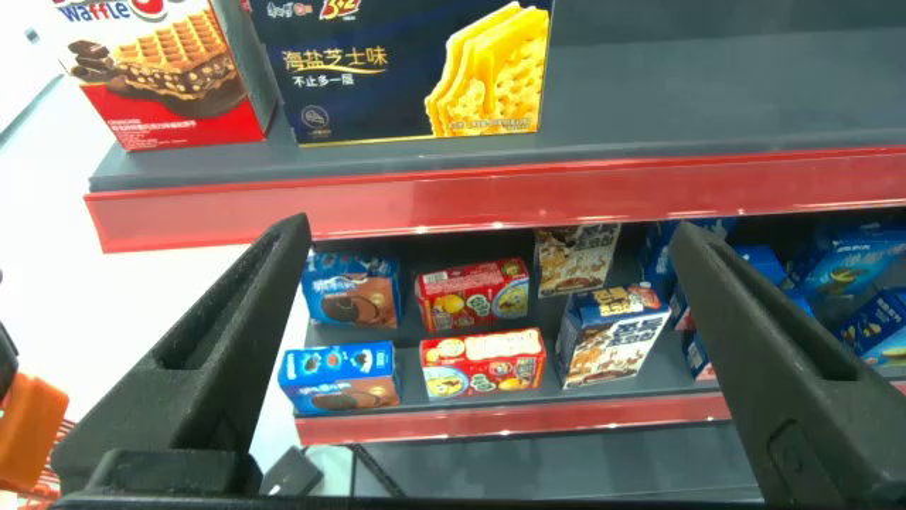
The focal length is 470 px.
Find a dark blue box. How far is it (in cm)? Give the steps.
Location: (411, 71)
Endpoints: (275, 72), (544, 72)
Apparent span = 544 - 275 = 269 px
True span ≈ 15.6 cm
Depth = focal length * true span / apparent span = 470 * 15.6 / 269 = 27.3 cm
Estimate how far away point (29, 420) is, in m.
0.343
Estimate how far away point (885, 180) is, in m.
0.309
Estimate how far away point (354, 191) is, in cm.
29.4
